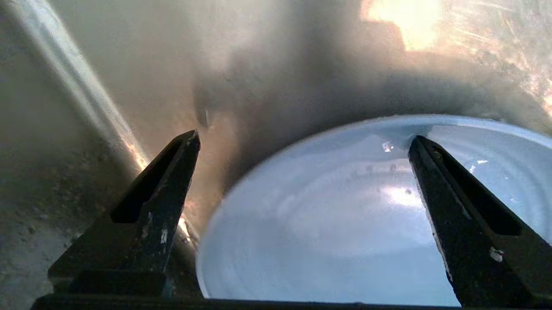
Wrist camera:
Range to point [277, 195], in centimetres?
13.8 cm.
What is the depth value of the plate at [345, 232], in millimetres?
151 mm.
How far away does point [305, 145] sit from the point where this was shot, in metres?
0.118 m.
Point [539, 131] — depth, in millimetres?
116 mm.
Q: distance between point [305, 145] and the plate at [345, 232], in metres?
0.062 m.
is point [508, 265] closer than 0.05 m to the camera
No.
